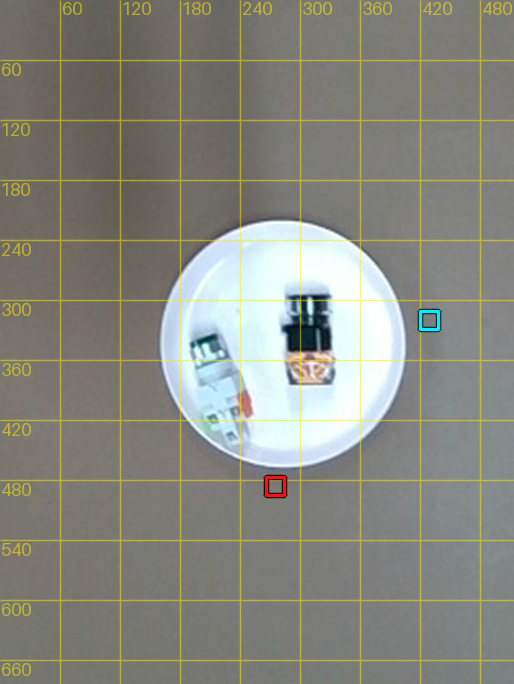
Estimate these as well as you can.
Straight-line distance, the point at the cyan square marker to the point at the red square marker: 0.17 meters.
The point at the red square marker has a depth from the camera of 0.62 meters.
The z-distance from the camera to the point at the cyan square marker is 0.60 meters.
